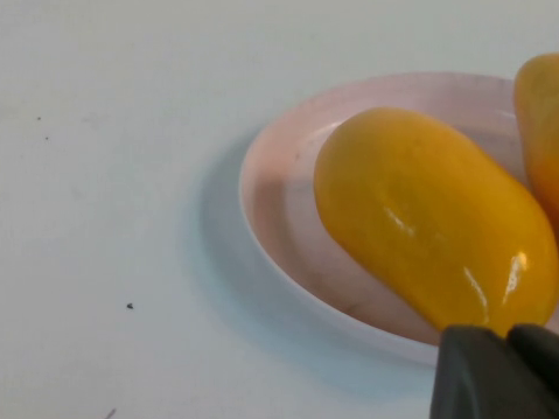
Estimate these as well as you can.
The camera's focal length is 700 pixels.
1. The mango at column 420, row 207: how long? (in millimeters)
It comes to about 108 mm.
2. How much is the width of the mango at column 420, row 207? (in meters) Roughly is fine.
About 0.06 m across.
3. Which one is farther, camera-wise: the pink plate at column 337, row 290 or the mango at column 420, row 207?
It would be the pink plate.
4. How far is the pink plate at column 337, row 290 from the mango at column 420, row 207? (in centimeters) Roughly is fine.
Roughly 6 cm in a straight line.
